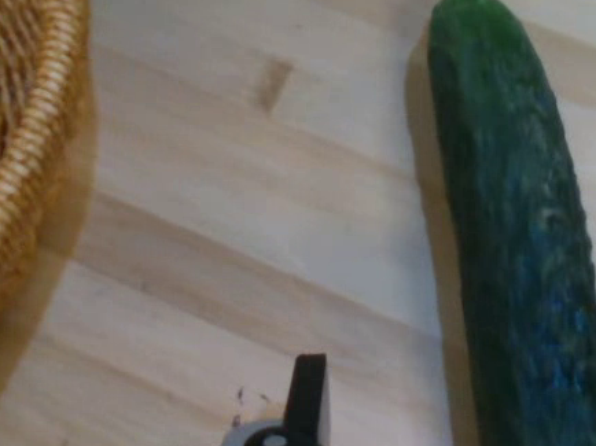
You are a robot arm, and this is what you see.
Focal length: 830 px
Input: the depth at the cucumber at (x=525, y=275)? Give it in cm. Round it.
Output: 22 cm.
Input: What distance is the spot at pixel (x=162, y=324) from the camera at? Give it in cm. Round it.
Output: 26 cm.
Input: between the spot at pixel (x=394, y=379) and the spot at pixel (x=397, y=63) which is further from camera
Output: The spot at pixel (x=397, y=63).
Input: If you stretched a string from the spot at pixel (x=50, y=268) straight to the cucumber at (x=525, y=275), how long would it be? Give it in cm. Round it.
Output: 15 cm.
Input: Give the depth of the spot at pixel (x=379, y=286) relative to the camera. Give it in cm. Round it.
Output: 26 cm.
